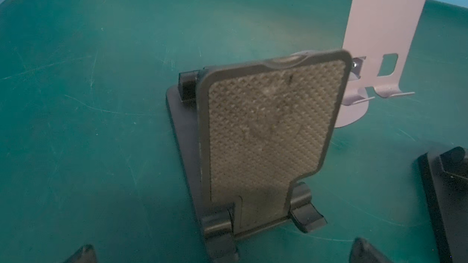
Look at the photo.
Q1. The black stand at (x=264, y=140) is the target. How far do I shift sideways and vertically to align?
A1. right 2.0 cm, up 2.6 cm

Q2. find the forward offset of the black stand at (x=264, y=140) from the fingertips along the gripper's axis
A2. about 3.2 cm

